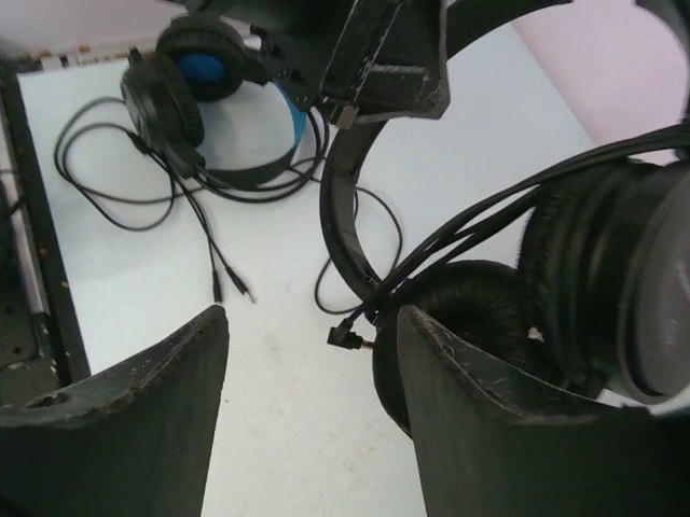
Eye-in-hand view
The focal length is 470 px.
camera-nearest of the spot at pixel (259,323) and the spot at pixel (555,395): spot at pixel (555,395)
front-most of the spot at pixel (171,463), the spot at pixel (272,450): spot at pixel (171,463)
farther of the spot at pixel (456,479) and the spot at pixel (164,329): spot at pixel (164,329)
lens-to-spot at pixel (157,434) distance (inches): 3
